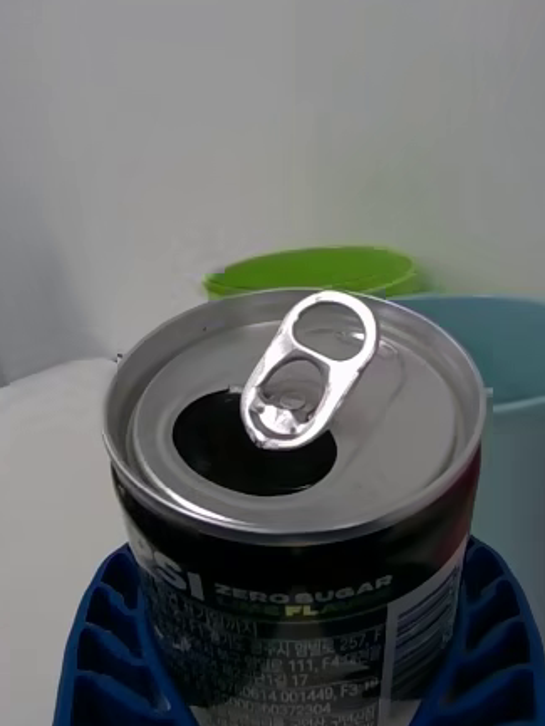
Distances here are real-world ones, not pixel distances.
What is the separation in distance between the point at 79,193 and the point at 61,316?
271mm

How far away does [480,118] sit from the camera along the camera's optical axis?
44.8cm

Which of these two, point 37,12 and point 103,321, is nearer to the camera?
point 37,12

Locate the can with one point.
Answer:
[297,461]

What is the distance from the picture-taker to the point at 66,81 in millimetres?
847

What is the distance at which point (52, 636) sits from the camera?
50.2 centimetres

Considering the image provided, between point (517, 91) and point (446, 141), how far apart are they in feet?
0.213

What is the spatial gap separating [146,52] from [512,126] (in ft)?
1.429

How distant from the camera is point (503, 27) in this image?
16.26 inches

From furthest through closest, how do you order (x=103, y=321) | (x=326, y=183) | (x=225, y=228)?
(x=103, y=321) > (x=225, y=228) > (x=326, y=183)

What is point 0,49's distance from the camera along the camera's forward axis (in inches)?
37.45

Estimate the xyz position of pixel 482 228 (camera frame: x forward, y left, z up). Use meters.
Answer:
(0.480, -0.156, 0.100)

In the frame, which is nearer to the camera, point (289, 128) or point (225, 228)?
point (289, 128)

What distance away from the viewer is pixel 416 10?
45.3 centimetres

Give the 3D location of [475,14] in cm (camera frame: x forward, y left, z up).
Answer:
(42.3, -13.6, 23.4)

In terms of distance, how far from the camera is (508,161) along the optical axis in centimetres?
44.5

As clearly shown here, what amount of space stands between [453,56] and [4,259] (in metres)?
1.003

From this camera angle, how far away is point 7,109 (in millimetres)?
1002
